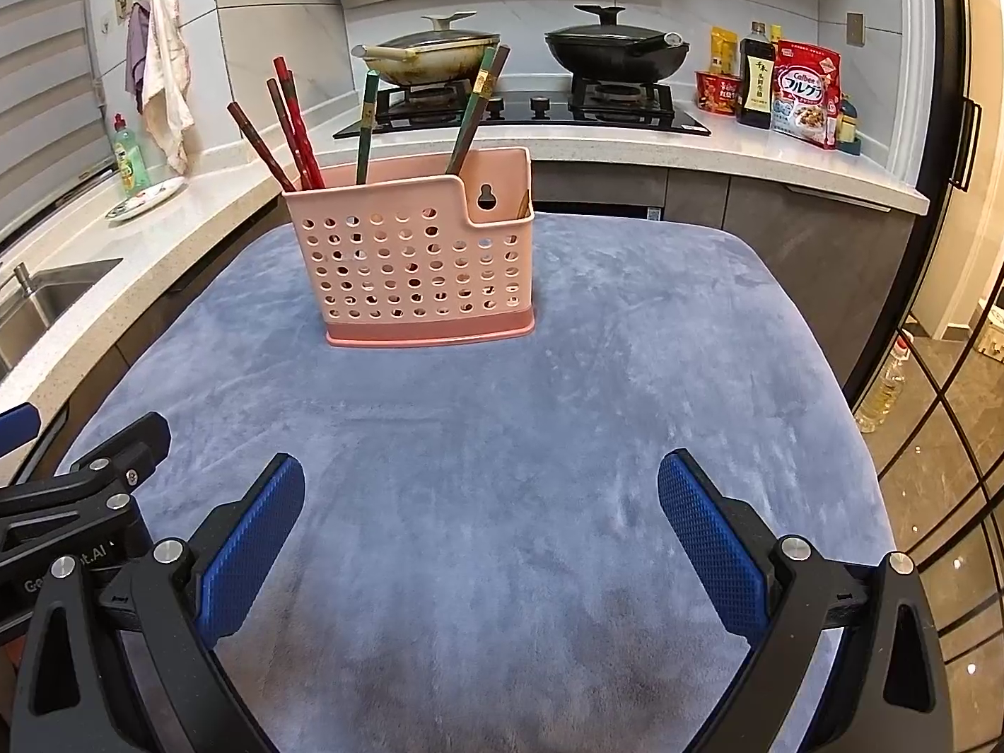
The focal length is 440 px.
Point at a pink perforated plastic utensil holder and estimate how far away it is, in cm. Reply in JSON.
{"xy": [417, 254], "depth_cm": 32.0}
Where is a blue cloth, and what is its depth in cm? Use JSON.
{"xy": [484, 596], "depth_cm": 20.8}
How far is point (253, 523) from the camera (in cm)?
8.3
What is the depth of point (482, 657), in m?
0.181
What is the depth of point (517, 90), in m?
1.102
